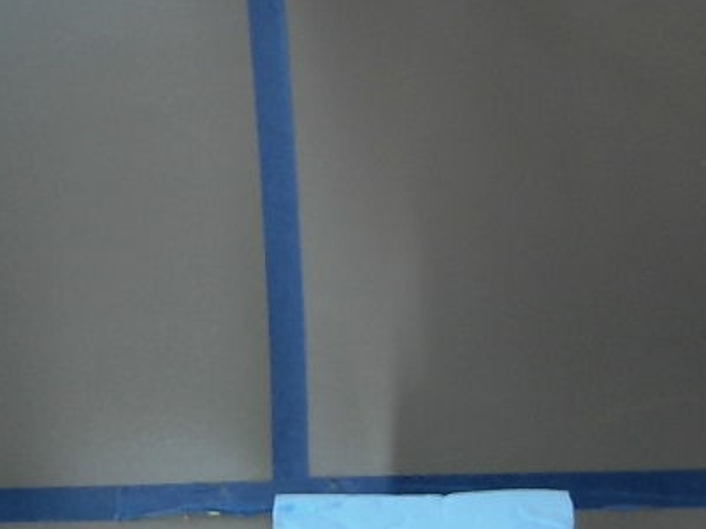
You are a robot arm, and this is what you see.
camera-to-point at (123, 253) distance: 231 millimetres
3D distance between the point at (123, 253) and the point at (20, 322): 37 millimetres
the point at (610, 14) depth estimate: 215 millimetres
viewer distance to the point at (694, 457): 208 millimetres
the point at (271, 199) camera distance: 226 millimetres
